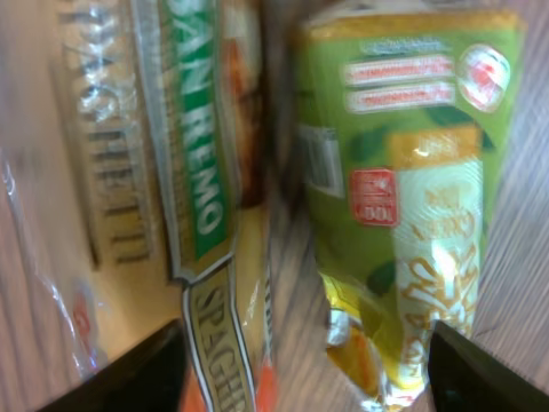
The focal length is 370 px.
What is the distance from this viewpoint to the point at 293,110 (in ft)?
0.43

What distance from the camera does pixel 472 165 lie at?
0.09 metres

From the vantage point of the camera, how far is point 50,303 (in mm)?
165

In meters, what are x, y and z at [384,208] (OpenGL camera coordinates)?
(0.030, -0.001, -0.097)

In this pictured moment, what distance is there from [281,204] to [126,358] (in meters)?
0.08

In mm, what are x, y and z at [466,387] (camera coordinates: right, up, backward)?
(38, -36, -70)

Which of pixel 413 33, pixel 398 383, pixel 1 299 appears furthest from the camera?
pixel 1 299

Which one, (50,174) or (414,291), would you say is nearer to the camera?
(414,291)

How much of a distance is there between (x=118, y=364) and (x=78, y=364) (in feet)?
0.43

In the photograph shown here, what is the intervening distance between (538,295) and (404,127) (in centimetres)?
13.1

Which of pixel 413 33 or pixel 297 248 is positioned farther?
pixel 297 248

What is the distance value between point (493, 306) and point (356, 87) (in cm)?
13.5

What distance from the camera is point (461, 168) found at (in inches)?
3.64

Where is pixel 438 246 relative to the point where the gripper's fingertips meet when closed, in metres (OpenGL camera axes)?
(0.037, 0.023, -0.003)

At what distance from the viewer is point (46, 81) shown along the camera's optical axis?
5.09 inches

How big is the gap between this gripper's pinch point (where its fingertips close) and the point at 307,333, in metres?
0.08

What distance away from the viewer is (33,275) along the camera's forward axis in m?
0.16

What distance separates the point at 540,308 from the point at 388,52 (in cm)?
15.3

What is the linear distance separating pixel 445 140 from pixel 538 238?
97 millimetres

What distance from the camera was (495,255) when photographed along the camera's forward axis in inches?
6.06

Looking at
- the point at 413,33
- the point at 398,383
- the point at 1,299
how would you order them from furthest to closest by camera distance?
the point at 1,299, the point at 398,383, the point at 413,33

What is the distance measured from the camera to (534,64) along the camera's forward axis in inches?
4.85

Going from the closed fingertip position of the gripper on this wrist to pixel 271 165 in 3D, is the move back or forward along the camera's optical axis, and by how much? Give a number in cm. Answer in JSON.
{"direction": "forward", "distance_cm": 4.4}

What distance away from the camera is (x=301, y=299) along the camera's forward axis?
0.16 metres

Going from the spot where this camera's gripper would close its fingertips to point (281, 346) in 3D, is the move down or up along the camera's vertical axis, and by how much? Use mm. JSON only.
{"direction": "down", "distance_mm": 31}

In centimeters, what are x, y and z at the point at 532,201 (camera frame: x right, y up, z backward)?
(10.7, 0.2, -14.4)

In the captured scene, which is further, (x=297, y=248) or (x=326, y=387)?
(x=326, y=387)
